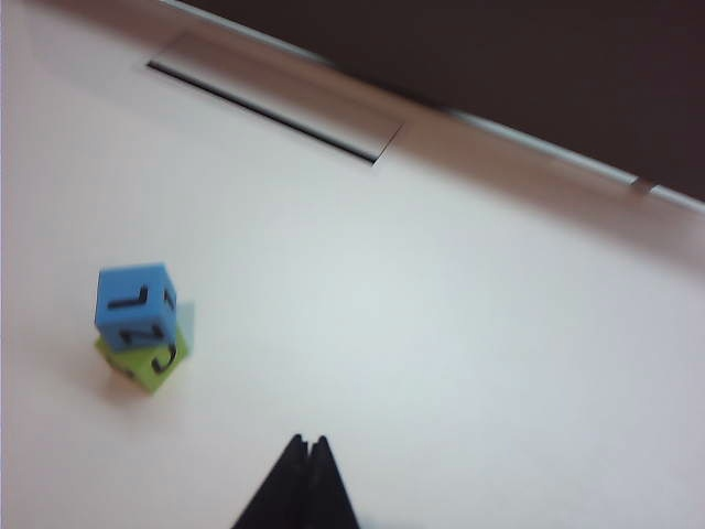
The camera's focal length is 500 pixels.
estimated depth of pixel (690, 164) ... 57.6 cm
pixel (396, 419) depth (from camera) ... 45.8 cm
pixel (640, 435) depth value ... 46.2 cm
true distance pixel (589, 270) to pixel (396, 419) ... 28.5 cm
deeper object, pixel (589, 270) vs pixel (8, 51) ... pixel (8, 51)
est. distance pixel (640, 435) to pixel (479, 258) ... 23.0 cm
